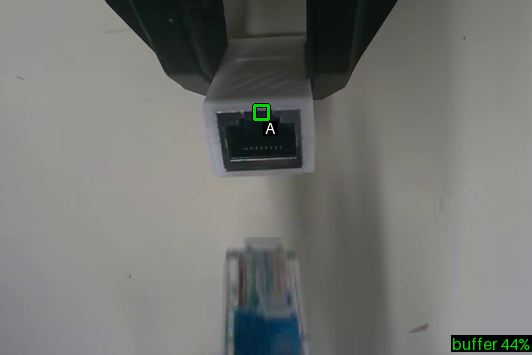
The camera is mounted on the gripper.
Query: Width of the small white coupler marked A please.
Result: The small white coupler marked A is approximately 0.8 inches in width.
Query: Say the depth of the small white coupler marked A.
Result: The camera sees the small white coupler marked A at a depth of 3.1 inches.
